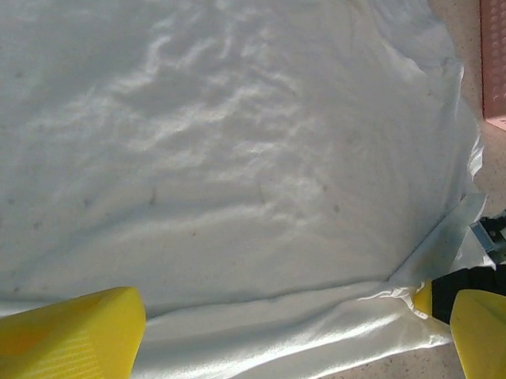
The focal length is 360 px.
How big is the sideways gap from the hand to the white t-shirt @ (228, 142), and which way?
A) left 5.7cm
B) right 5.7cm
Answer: A
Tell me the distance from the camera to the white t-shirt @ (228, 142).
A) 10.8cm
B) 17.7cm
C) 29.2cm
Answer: C
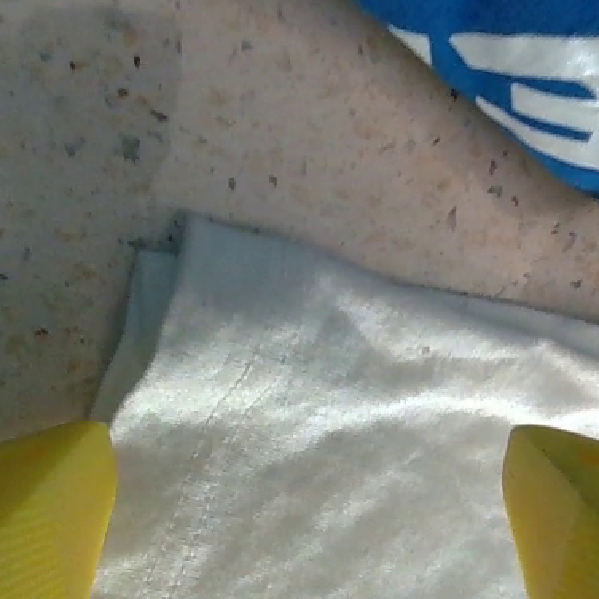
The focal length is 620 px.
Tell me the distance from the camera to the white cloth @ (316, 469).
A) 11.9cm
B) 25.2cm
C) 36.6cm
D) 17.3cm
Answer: A
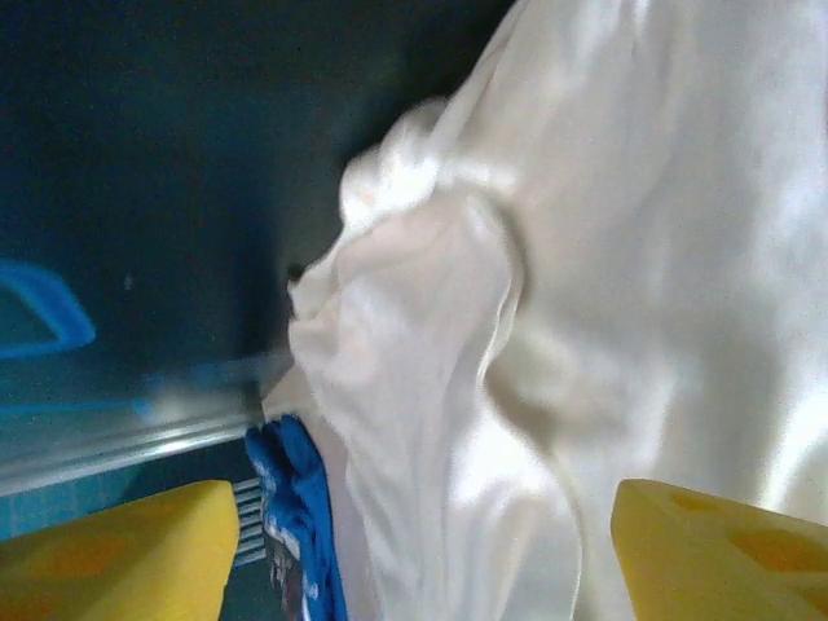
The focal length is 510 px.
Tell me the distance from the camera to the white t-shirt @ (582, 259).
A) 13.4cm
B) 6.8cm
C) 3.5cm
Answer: A
